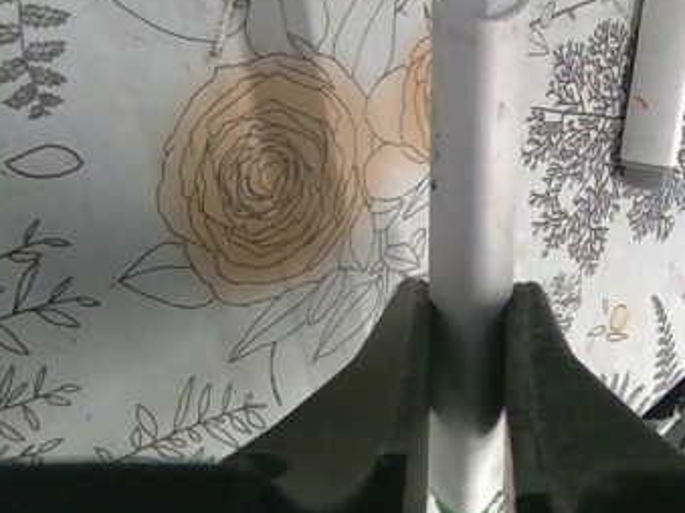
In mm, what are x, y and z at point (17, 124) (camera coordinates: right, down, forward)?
(-41, -17, 118)

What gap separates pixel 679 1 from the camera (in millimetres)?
185

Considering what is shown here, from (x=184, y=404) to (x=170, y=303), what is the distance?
0.018 m

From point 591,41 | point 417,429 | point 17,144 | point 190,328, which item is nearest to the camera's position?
point 417,429

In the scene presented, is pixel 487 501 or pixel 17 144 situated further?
pixel 487 501

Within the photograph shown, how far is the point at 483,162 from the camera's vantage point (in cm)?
11.1

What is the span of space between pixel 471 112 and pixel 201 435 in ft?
0.243

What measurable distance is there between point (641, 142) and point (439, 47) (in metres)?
0.106

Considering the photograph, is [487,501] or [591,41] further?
[591,41]

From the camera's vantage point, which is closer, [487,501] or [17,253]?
[17,253]

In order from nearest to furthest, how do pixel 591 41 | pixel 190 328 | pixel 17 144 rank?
pixel 17 144 < pixel 190 328 < pixel 591 41

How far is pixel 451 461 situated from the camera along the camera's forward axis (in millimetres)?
137

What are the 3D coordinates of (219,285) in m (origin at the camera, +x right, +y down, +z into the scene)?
(-0.019, 0.004, 0.144)

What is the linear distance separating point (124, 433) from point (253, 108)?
0.174 ft

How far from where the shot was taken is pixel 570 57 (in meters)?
0.181

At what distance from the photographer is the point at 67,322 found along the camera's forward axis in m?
0.130

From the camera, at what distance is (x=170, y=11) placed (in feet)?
0.411

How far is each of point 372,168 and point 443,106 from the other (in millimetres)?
47

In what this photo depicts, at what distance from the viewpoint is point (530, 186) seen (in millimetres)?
184

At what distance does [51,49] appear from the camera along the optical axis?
0.118 metres

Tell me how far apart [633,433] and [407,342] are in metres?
0.036

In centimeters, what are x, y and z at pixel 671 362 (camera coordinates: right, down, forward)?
(9.6, 3.1, 24.6)

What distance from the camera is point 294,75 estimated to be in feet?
0.461
